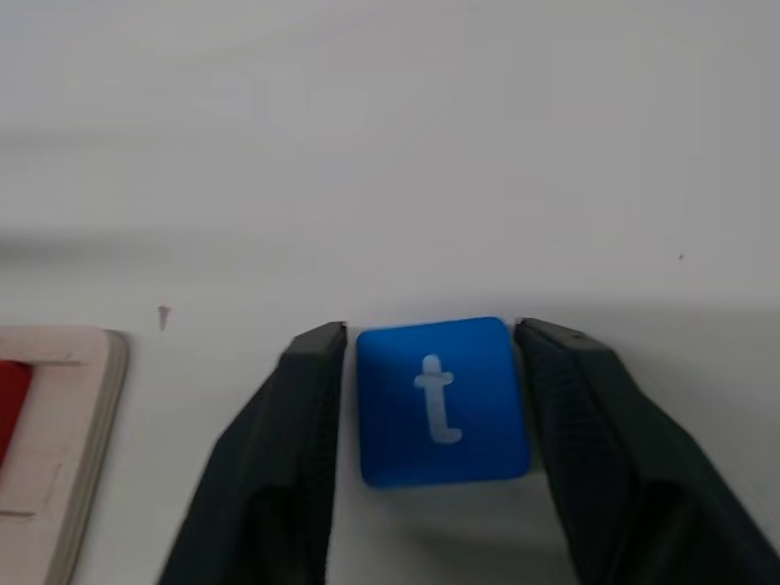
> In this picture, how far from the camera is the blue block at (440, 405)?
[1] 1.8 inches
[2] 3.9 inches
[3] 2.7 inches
2
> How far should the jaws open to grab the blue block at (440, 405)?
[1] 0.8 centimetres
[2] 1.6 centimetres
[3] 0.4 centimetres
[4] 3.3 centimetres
4
